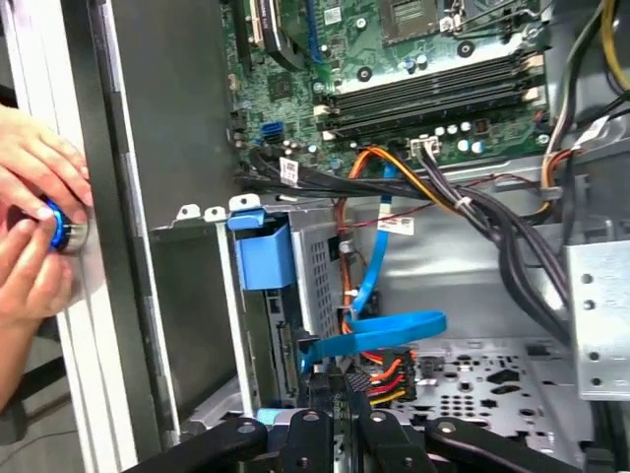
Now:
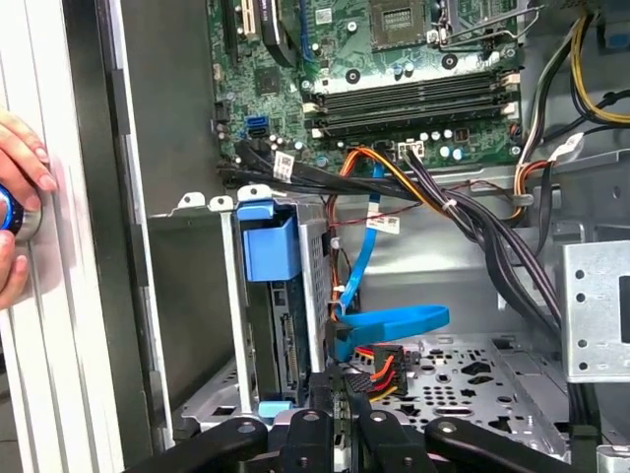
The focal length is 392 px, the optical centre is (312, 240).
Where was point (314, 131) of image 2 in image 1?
[325, 133]
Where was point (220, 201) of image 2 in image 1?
[214, 212]
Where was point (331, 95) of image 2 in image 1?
[343, 95]
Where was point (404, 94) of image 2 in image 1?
[417, 88]
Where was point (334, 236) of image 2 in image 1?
[343, 240]
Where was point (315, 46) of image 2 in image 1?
[324, 47]
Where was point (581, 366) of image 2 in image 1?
[593, 381]
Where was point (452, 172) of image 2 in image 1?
[473, 167]
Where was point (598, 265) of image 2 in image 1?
[609, 268]
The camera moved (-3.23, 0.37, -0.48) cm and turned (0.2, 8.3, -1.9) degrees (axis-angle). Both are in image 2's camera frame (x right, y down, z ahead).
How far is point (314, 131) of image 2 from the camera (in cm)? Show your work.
Same point in image 1: (325, 133)
Lens distortion: small
With the camera's turn undone = (325, 133) rotated by (-0.2, -8.3, 1.9) degrees = (272, 133)
Shift in x = 272 - 314 = -42 px
Pixels from centre = 272 - 312 = -40 px
Depth = (focal length * move right - pixels from centre * move ahead) / shift = (392 * (-3.23) - (-40) * (-0.48)) / (-42) = (-1266.16 - 19.2) / (-42) = -1285.36 / (-42) = 30.6 cm
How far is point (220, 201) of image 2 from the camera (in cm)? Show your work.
Same point in image 1: (214, 212)
Lens distortion: small
With the camera's turn undone = (214, 212) rotated by (-0.2, -8.3, 1.9) degrees = (152, 208)
Shift in x = 152 - 220 = -68 px
Pixels from centre = 152 - 312 = -160 px
Depth = (focal length * move right - pixels from centre * move ahead) / shift = (392 * (-3.23) - (-160) * (-0.48)) / (-68) = (-1266.16 - 76.8) / (-68) = -1342.96 / (-68) = 19.7 cm
